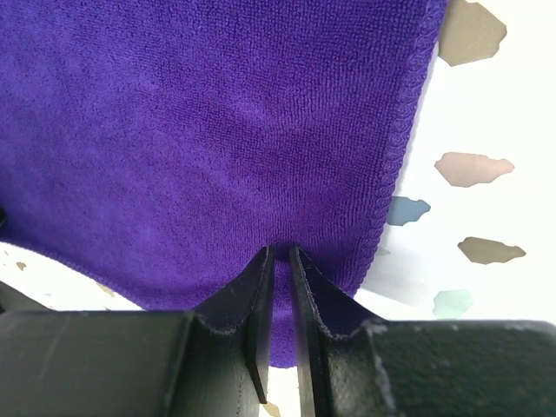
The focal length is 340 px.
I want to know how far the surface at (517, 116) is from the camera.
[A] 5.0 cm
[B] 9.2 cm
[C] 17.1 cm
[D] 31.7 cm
B
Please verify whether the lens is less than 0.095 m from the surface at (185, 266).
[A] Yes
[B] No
B
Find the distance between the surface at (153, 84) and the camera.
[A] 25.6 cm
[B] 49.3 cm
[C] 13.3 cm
C
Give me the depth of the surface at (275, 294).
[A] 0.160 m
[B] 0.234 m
A
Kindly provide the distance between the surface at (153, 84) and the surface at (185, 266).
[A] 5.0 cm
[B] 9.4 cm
B
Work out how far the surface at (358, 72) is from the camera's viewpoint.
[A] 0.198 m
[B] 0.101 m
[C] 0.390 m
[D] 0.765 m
B
